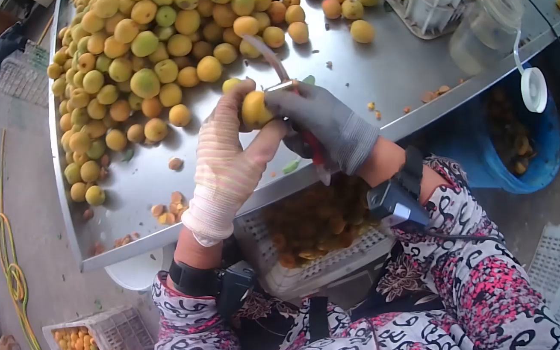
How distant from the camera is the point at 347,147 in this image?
0.841 ft

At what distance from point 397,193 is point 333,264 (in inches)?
14.64

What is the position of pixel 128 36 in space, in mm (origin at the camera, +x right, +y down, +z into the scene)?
(-249, -230, 338)

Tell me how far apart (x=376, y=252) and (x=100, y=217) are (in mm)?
586

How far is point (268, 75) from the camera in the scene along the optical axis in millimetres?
436

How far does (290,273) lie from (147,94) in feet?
1.728

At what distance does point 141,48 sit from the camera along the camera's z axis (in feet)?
1.186

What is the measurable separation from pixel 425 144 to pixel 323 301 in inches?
16.26

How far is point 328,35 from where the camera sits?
416 millimetres

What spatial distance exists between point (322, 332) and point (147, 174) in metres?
0.420

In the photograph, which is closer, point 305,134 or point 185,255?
point 185,255

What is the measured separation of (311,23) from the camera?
0.423 meters

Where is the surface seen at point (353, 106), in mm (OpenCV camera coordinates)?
(121, -107, 400)

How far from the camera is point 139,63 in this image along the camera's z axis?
1.333 feet

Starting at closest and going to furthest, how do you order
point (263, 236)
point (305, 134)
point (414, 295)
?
point (305, 134)
point (414, 295)
point (263, 236)

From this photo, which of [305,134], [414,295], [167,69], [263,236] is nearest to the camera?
[305,134]

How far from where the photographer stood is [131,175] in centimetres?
45.6

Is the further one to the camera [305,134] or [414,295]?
[414,295]

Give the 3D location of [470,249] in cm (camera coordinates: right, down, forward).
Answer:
(21.5, 8.6, 22.7)

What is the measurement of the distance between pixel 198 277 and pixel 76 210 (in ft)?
1.429

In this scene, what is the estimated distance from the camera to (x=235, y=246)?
54.5 cm

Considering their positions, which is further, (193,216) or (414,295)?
(414,295)

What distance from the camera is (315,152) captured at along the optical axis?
30.0 centimetres
